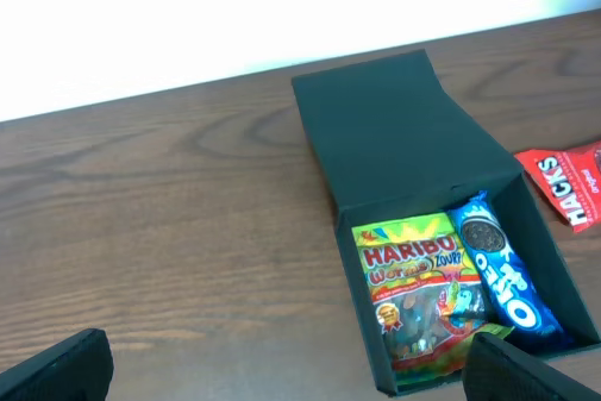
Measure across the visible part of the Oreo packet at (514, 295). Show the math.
Actual span ≈ 16.1 cm
Endpoints: (463, 205), (543, 346)
Span in pixels = √((543 − 463)² + (346 − 205)²) = 162 px
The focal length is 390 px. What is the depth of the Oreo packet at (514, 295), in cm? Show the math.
Depth = focal length × actual span / span in pixels = 390 × 16.1 / 162 = 38.8 cm
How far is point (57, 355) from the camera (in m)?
0.08
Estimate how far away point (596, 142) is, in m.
0.48
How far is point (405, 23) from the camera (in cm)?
54.7
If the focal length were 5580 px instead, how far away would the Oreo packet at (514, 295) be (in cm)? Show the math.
Depth = focal length × actual span / span in pixels = 5580 × 16.1 / 162 = 554.6 cm
